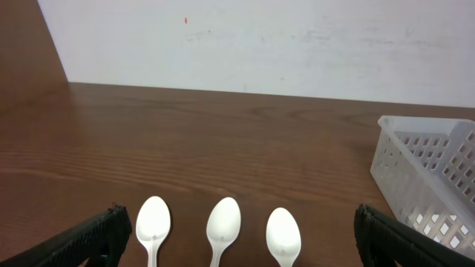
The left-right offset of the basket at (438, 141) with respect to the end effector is 11.1 in to the right.
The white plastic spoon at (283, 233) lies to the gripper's right.
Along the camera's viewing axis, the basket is 13.2 in out.
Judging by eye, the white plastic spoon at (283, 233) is 10.5 in from the camera.
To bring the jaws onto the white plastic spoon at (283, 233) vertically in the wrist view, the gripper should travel 5.7 in down.
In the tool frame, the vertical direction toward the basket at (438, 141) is down.
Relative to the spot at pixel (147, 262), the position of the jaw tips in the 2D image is higher.
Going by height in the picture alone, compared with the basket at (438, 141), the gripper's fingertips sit lower.
